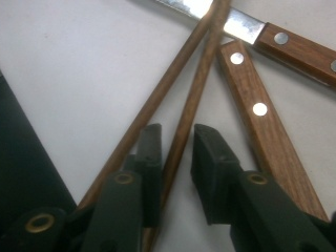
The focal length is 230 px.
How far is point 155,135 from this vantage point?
0.284 ft

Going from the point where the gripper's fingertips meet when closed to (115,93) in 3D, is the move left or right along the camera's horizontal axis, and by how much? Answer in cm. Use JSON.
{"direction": "left", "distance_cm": 3.1}

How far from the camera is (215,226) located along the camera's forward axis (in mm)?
106

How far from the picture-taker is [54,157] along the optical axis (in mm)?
120

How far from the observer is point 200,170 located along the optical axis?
8.3 cm

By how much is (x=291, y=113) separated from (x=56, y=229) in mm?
110

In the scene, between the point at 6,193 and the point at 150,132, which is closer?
the point at 150,132

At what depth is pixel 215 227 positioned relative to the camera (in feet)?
0.346

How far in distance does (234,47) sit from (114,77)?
0.212 ft

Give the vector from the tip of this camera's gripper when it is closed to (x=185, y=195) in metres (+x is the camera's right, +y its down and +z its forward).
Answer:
(0.005, 0.027, -0.003)

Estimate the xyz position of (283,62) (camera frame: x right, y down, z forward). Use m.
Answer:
(0.056, -0.031, 0.112)

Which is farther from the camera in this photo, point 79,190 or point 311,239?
point 79,190

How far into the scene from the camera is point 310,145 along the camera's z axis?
4.31 inches

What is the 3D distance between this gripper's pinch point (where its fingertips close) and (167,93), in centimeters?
2.5

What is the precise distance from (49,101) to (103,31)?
51mm

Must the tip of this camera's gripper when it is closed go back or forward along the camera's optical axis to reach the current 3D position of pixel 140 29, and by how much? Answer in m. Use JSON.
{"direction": "forward", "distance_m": 0.018}

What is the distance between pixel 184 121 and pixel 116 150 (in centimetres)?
3.9

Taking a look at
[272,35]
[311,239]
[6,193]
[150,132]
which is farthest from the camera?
[6,193]

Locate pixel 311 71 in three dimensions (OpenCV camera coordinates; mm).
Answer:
(66, -25, 108)

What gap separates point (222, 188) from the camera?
0.236ft

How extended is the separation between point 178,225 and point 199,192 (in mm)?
33

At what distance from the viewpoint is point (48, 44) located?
135 mm

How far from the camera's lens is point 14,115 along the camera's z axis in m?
0.186

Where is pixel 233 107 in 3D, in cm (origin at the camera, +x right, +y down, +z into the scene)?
(3.3, -0.9, 11.6)

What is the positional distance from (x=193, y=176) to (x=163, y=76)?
2.10 inches

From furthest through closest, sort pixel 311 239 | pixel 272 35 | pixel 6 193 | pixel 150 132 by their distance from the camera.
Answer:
pixel 6 193
pixel 272 35
pixel 150 132
pixel 311 239

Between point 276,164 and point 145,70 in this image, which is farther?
point 145,70
